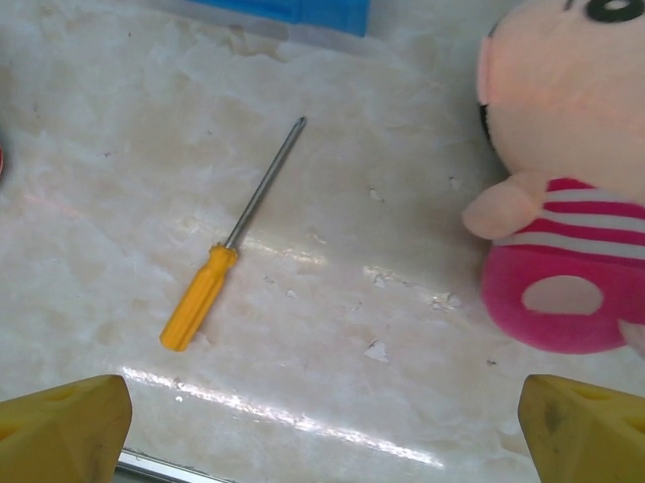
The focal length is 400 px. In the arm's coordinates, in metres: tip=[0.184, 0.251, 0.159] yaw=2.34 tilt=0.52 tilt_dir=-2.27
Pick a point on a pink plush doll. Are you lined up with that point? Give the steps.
Pink plush doll: at (564, 151)
Going straight down, the gripper lands at: (337, 320)
Error right in the image ≈ 0.104 m
Error up in the image ≈ 0.083 m
Image right, in the arm's axes = (cos(yaw), sin(yaw)) = (cos(2.34), sin(2.34)) = (-0.696, 0.718)
Image up, in the arm's axes = (-sin(yaw), cos(yaw)) = (-0.718, -0.696)
Move = error right × image right + error up × image up = 0.104 × (-0.696, 0.718) + 0.083 × (-0.718, -0.696) = (-0.132, 0.017) m
Target = tip + move = (0.184, 0.251) + (-0.132, 0.017) = (0.052, 0.268) m
Distance to move = √((-0.132)² + 0.017²) = 0.133 m
Lined up (within 0.02 m)? 0.133 ≥ 0.02, so no
